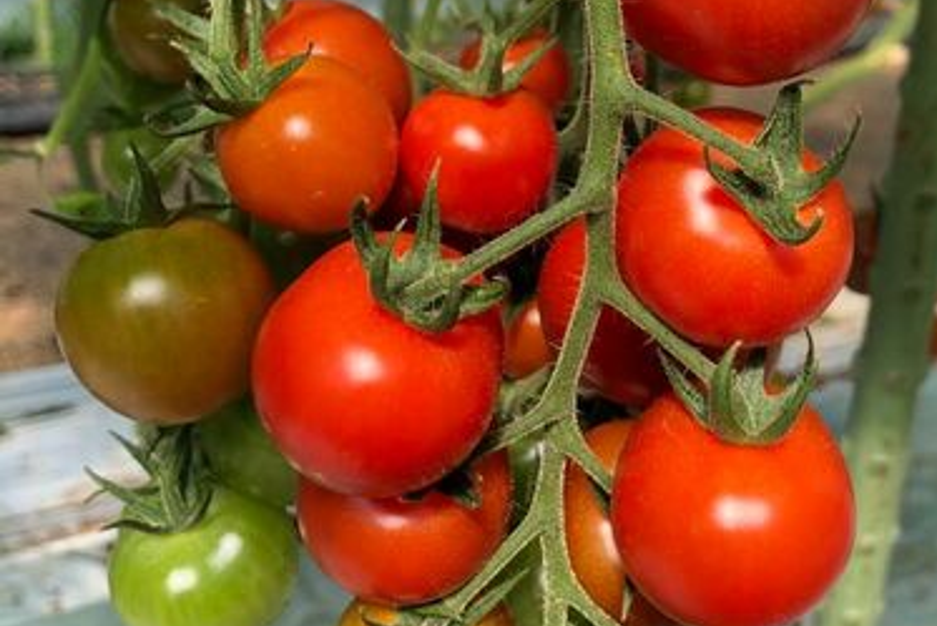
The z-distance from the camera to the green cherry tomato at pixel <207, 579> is 313 mm.
